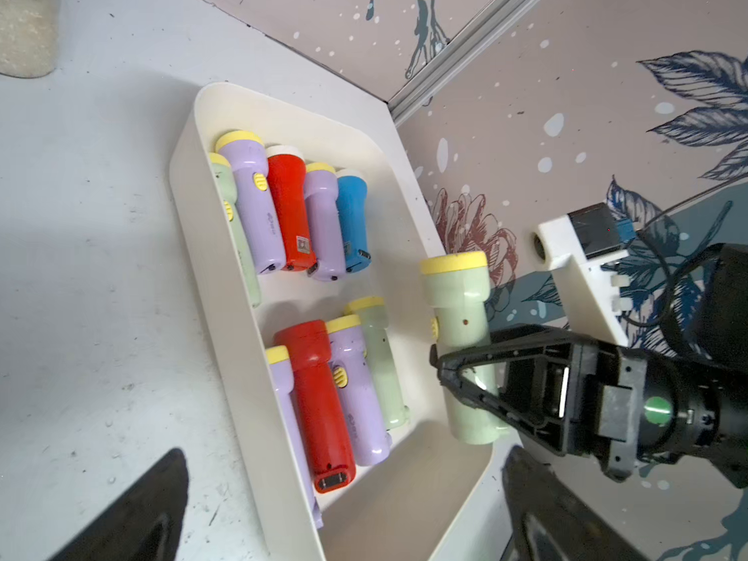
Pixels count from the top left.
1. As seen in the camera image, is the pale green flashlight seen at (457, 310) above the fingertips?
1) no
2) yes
2
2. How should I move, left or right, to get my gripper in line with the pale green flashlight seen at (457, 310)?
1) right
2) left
1
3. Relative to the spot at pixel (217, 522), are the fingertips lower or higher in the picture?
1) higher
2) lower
1
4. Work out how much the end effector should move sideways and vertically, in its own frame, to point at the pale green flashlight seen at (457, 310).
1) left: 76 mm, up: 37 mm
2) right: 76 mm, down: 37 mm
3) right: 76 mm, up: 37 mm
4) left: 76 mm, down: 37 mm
2
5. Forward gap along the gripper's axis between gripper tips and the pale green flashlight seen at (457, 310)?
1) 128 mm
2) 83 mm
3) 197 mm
1
